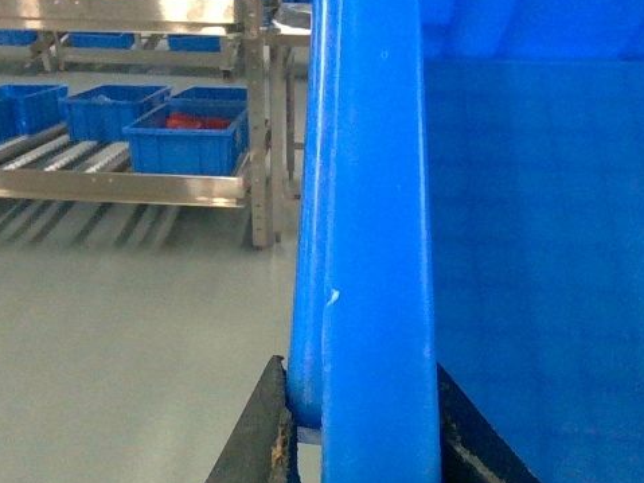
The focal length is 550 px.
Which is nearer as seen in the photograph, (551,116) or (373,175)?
(373,175)

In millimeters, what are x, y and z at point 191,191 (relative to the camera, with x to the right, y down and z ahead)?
(-424, -161, 1759)

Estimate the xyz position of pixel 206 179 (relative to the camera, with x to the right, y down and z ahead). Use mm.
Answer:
(-371, -198, 1740)

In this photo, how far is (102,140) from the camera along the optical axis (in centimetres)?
222.9

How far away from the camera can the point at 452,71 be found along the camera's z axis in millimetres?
284

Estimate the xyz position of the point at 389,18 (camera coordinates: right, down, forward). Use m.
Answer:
(0.012, -0.040, 0.099)

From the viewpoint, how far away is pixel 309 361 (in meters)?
0.09

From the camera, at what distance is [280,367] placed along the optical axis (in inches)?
3.58

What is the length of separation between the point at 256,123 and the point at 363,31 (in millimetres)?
1721

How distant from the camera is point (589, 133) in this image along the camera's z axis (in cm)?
27.6

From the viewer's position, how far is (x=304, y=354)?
0.09m

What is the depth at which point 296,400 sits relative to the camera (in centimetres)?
7.9

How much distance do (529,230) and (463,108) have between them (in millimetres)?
72

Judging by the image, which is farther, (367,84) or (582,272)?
(582,272)

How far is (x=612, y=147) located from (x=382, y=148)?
0.759ft

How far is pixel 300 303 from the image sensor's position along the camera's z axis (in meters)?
0.09

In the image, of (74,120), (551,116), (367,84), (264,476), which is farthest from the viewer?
(74,120)

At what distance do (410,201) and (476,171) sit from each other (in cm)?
19.6

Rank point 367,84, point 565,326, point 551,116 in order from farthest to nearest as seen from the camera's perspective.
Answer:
point 551,116
point 565,326
point 367,84

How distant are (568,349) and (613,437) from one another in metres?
0.04

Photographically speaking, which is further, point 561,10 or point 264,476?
point 561,10

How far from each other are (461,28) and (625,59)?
0.297ft

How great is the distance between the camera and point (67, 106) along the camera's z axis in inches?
85.15
